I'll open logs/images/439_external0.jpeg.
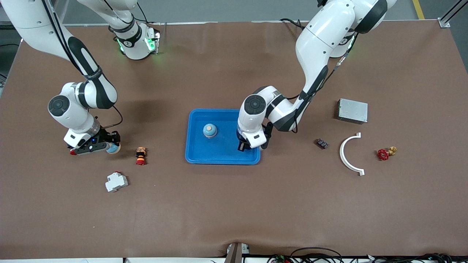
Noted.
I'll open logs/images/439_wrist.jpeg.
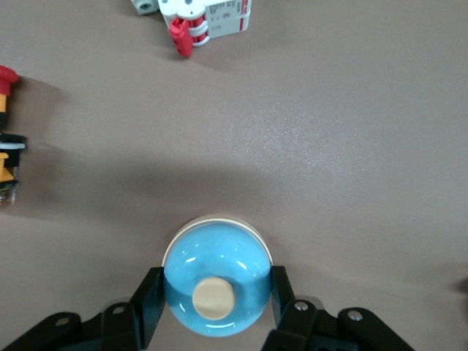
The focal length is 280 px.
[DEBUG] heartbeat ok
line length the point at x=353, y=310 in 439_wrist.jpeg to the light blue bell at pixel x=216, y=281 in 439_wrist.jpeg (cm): 6
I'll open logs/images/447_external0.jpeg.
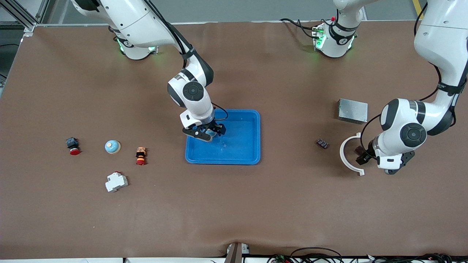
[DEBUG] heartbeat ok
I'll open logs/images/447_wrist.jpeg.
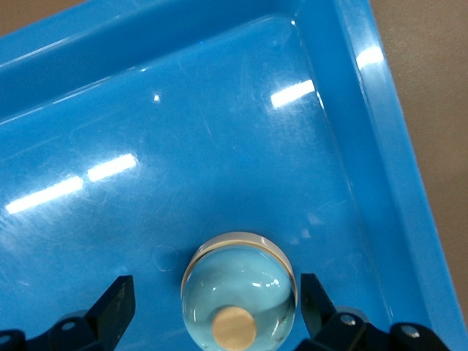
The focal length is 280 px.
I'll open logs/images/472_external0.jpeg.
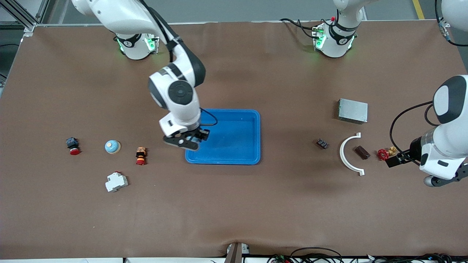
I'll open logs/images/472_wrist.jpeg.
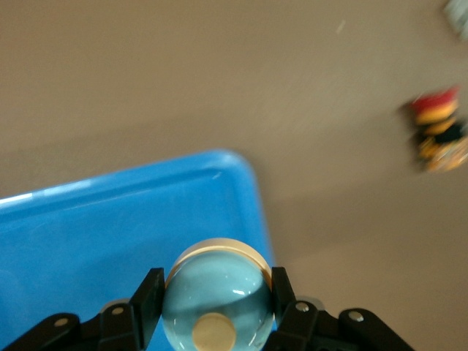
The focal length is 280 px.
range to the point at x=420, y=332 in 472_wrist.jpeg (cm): 33
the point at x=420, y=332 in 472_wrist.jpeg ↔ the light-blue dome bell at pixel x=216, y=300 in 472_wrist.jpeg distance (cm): 33
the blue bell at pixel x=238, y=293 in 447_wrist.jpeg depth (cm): 13
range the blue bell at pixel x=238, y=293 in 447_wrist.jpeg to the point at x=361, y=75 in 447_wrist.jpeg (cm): 11
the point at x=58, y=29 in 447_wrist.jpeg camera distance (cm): 12
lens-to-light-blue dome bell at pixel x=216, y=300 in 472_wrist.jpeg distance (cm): 13
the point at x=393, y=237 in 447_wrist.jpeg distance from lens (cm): 13
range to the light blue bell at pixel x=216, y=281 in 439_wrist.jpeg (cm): 13
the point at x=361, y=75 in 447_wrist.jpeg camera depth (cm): 12
